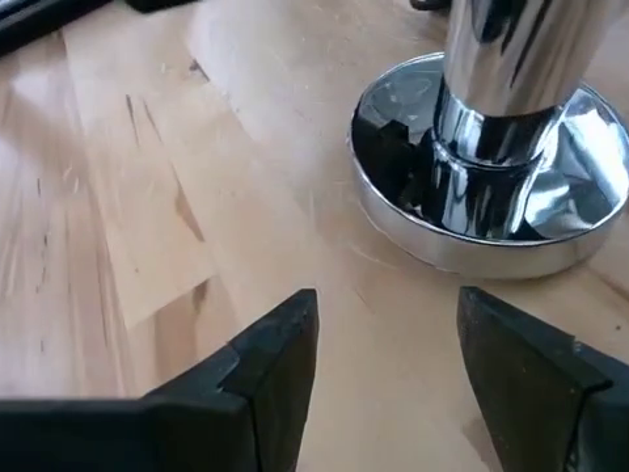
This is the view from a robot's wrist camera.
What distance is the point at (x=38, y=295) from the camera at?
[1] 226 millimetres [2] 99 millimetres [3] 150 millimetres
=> [1] 226 millimetres
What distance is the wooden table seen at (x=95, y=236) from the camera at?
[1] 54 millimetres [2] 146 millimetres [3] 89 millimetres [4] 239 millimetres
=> [4] 239 millimetres
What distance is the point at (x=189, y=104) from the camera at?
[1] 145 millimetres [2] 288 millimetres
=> [2] 288 millimetres
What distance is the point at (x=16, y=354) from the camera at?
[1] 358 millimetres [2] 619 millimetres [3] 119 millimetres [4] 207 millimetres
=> [4] 207 millimetres
